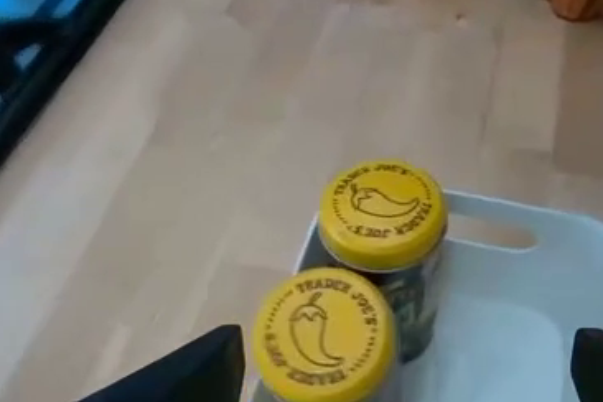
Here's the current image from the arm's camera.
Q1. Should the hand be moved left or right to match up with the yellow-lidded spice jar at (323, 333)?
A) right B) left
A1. B

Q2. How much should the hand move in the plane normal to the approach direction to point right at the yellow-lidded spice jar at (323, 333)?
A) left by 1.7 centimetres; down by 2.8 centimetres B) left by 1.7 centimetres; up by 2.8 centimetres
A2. A

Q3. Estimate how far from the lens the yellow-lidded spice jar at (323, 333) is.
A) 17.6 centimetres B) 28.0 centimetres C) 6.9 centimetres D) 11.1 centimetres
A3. A

